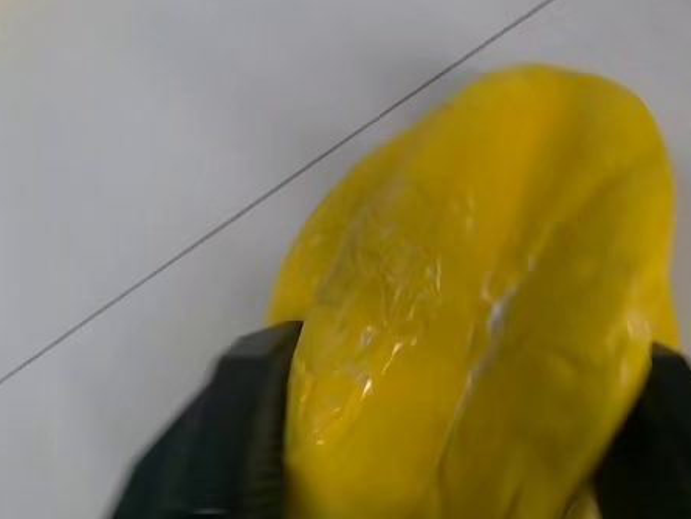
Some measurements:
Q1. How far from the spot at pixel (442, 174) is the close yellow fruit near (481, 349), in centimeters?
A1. 2.4 cm

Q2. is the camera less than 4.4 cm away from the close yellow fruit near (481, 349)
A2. no

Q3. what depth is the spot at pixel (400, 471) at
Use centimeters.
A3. 6.9 cm

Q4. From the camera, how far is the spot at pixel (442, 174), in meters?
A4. 0.082 m

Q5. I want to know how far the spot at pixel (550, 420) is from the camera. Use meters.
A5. 0.066 m

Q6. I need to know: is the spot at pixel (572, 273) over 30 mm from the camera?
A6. yes

